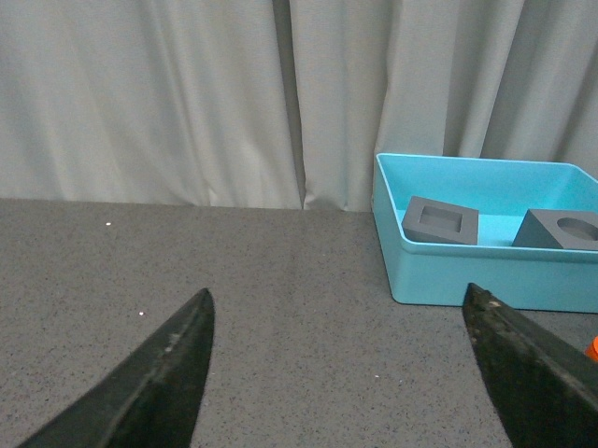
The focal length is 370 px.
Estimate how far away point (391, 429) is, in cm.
33.8
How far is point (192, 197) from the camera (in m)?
0.649
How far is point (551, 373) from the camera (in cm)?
6.9
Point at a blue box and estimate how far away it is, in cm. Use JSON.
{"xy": [428, 273], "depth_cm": 42.7}
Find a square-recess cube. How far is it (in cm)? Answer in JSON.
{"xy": [431, 221], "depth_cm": 48.9}
